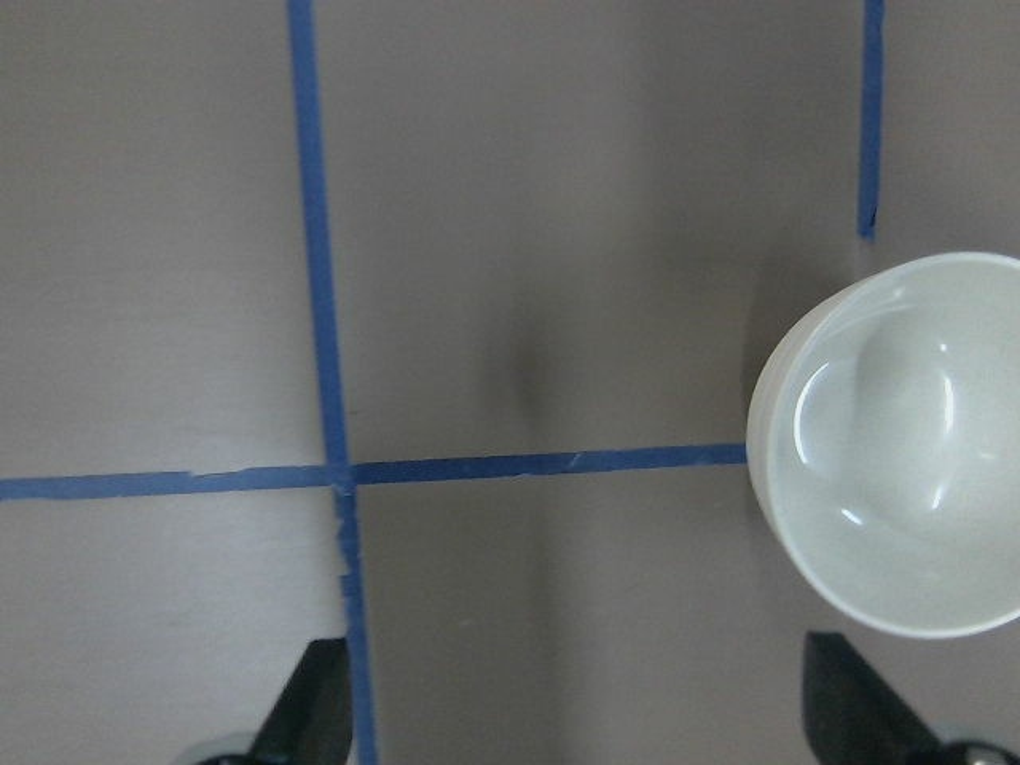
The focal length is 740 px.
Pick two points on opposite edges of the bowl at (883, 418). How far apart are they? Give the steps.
Real size ≈ 14.0 cm
Opposite edges: (883, 271), (883, 630)
Size in the image = 630 − 271 = 359 px
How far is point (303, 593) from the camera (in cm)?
33.1
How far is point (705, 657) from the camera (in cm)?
35.6
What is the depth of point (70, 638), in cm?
32.3
